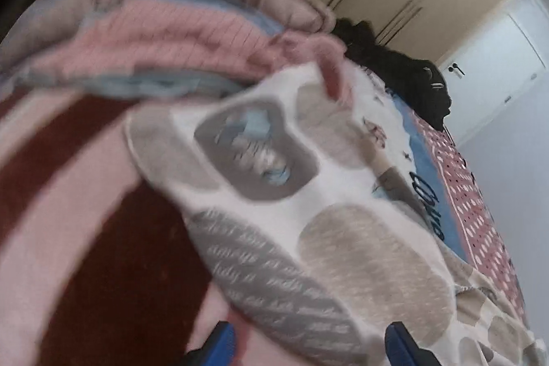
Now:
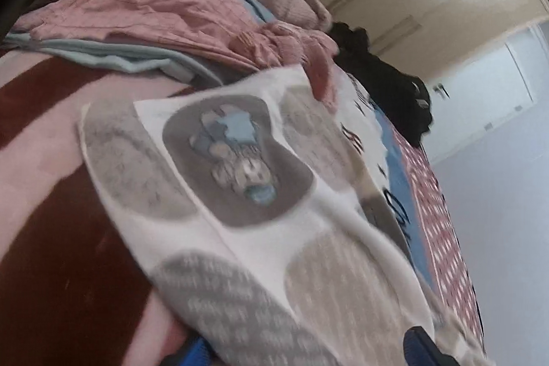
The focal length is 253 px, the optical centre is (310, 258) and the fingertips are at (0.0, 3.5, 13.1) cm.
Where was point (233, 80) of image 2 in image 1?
[250, 84]
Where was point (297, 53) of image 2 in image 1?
[307, 57]
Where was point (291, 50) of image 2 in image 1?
[301, 56]
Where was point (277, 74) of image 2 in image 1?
[289, 75]
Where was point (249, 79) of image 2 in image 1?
[265, 82]
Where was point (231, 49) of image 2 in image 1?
[247, 63]
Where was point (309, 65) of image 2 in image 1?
[321, 69]
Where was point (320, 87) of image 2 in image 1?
[335, 87]
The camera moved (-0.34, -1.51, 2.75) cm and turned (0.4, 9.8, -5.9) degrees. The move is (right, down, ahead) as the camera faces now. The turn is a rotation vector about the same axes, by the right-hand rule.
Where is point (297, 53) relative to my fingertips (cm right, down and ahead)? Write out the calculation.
Same point in image 1: (307, 57)
Lens distortion: too large to triangulate
Depth by eye ≈ 19.8 cm
Right of the camera ≈ -1.3 cm
Down from the camera ≈ -21.1 cm
Offset = (right, down, depth) - fingertips = (-1.3, -21.1, 19.8) - (0.0, 3.5, 13.1) = (-1.3, -24.6, 6.7) cm
Between the fingers? no
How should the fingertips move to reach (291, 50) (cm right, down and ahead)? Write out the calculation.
Same point in image 1: (301, 56)
Lens distortion: too large to triangulate
Depth by eye ≈ 19.3 cm
Right of the camera ≈ -2.0 cm
Down from the camera ≈ -21.2 cm
Offset = (right, down, depth) - fingertips = (-2.0, -21.2, 19.3) - (0.0, 3.5, 13.1) = (-2.0, -24.7, 6.2) cm
Between the fingers? no
